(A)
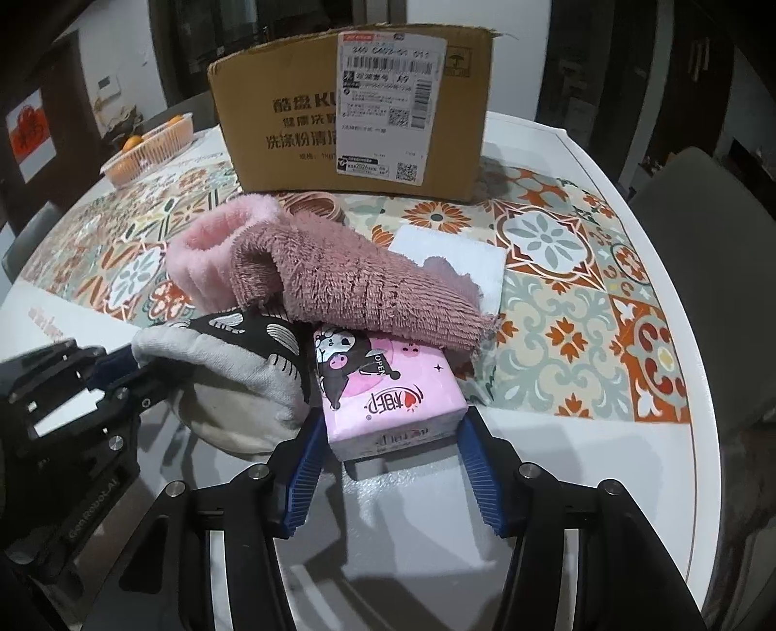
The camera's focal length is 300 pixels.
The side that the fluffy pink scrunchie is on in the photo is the left.
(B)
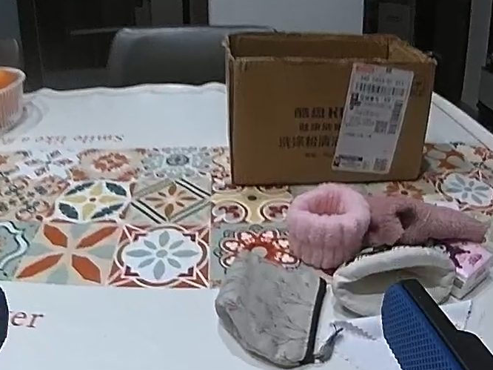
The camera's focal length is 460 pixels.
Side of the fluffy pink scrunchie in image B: right.
